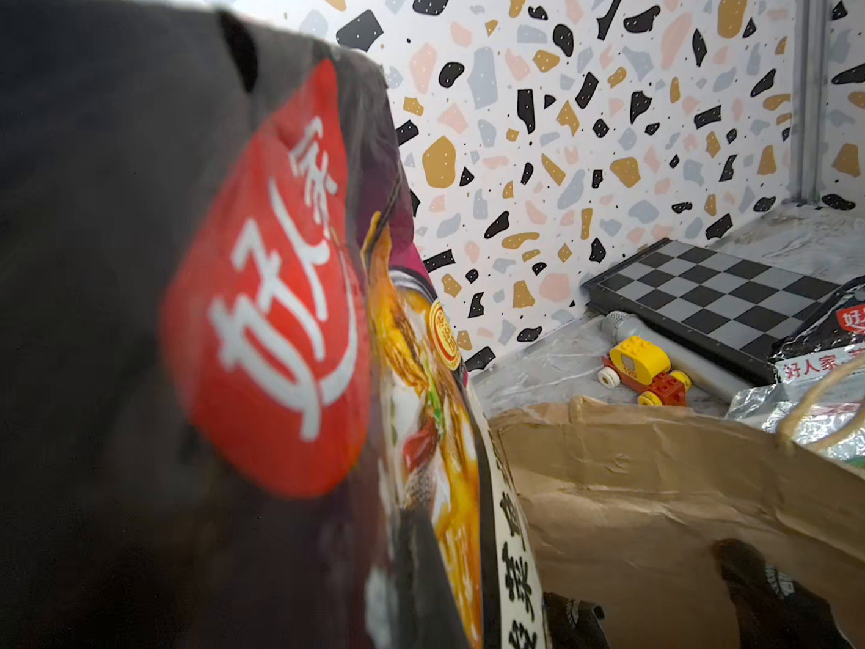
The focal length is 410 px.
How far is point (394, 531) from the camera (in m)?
0.075
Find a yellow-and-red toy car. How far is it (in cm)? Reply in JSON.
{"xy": [638, 365], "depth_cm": 50.9}
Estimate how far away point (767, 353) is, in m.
0.470
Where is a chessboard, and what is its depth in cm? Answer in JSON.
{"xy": [727, 304], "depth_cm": 55.0}
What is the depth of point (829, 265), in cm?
58.9
